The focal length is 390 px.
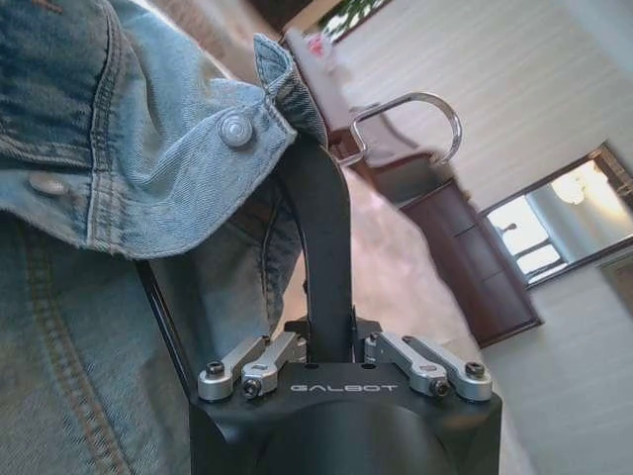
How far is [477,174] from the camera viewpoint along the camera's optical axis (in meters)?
3.19

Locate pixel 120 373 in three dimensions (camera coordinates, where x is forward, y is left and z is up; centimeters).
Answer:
(19.3, 9.7, -6.7)

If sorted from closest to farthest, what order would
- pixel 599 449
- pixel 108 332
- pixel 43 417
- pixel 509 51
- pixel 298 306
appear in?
1. pixel 43 417
2. pixel 108 332
3. pixel 298 306
4. pixel 599 449
5. pixel 509 51

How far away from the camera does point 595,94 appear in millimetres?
2871

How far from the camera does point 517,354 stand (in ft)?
9.39

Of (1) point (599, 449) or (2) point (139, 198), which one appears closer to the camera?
(2) point (139, 198)

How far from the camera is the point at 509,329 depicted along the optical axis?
249.5 cm

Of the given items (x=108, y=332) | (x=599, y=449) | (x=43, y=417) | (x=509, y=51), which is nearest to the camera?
(x=43, y=417)

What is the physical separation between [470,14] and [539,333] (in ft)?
9.14

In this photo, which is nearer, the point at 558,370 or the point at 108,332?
the point at 108,332

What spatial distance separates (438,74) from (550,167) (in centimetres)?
128.0

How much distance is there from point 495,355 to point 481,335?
513 mm

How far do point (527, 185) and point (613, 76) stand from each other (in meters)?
0.97

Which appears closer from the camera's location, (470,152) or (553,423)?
(553,423)

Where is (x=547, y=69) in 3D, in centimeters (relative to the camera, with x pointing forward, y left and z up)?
(305.3, -187.5, 135.6)

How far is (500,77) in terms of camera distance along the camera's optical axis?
10.550ft

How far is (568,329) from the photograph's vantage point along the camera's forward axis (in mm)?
2742

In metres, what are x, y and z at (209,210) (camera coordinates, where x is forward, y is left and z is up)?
(0.177, 0.047, 0.014)

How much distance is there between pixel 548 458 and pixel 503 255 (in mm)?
1469

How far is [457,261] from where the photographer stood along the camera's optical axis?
2711 millimetres

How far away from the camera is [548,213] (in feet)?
9.47

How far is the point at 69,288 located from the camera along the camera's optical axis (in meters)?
0.19

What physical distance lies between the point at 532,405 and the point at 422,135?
91.64 inches
